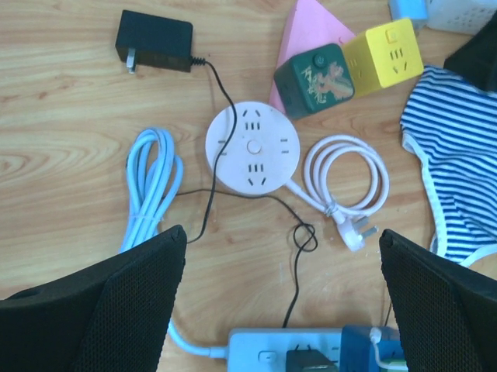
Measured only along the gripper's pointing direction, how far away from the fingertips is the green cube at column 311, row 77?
198 mm.
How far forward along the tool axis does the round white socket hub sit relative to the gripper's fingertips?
168 mm.
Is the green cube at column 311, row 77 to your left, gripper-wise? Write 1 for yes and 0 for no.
0
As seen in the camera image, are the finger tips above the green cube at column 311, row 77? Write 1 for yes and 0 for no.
0.
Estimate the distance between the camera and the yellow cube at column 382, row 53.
332 mm.
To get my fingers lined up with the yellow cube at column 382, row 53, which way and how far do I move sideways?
Right: 96 mm.
